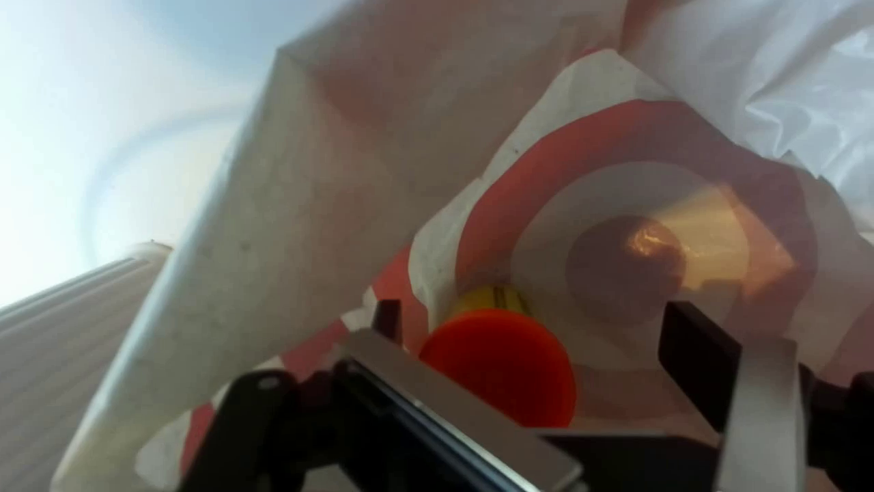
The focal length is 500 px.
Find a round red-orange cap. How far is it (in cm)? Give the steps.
Location: (508, 369)
Endpoints: (448, 321), (575, 403)
Size in the image = √((575 - 448)² + (403 - 321)²) = 151 px
Real size ≈ 4.5 cm
Distance from the camera = focal length · real size / size in the image = 500 · 4.5 / 151 = 14.9 cm
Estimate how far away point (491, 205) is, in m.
0.195
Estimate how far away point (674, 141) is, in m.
0.184
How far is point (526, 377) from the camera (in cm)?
15.1
